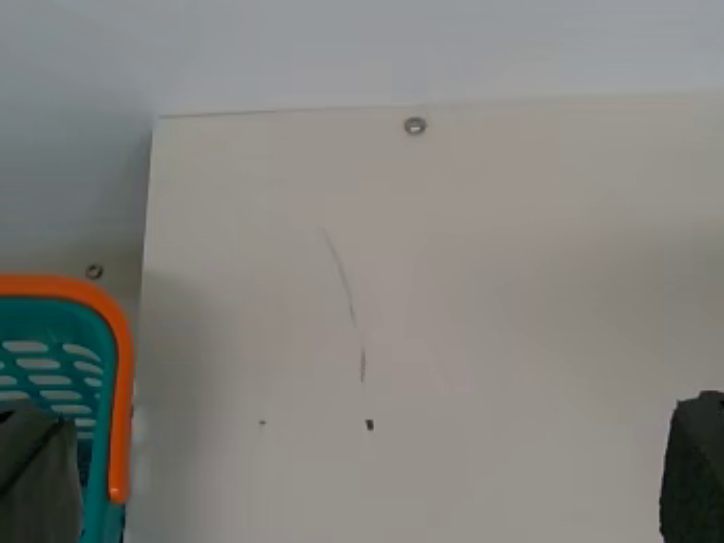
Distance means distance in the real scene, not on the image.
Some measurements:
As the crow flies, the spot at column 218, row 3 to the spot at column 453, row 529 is 0.32 m.
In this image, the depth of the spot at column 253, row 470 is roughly 0.43 m.
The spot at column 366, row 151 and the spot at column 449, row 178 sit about 0.06 m from each other.
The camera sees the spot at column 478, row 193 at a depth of 0.51 m.
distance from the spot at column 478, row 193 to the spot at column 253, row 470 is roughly 0.22 m
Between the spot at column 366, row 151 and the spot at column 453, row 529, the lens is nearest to the spot at column 453, row 529.
